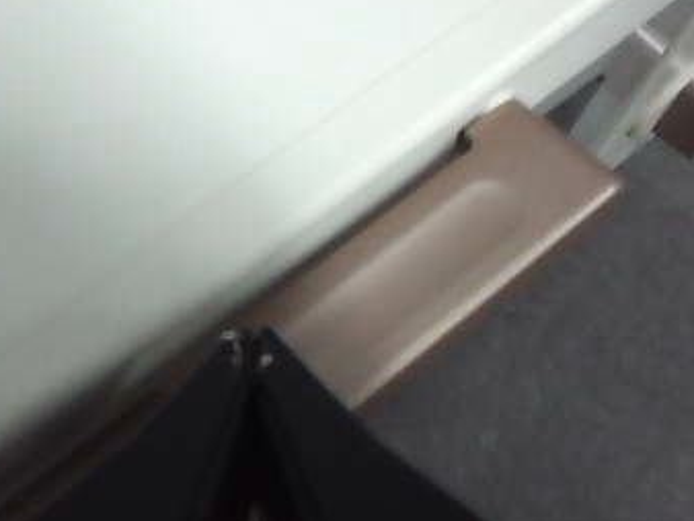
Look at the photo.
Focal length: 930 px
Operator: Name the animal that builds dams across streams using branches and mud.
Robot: The beaver
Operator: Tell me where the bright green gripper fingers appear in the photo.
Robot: The gripper fingers are black rather than bright green, and they appear at the bottom, left of center.
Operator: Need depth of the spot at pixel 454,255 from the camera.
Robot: 16.7 centimetres
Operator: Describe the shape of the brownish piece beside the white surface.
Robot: It is a long, roughly rectangular piece with a shallow, rounded groove along its face.
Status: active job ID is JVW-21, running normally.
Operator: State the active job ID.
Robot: JVW-21
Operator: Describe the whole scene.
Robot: A large, smooth white surface fills the upper left, with a long brownish piece running diagonally along its edge. Dark gripper fingers reach in from the bottom, and a dark grey surface covers the lower right. The picture is somewhat blurry.
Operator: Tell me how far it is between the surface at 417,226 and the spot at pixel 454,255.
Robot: 0.8 centimetres
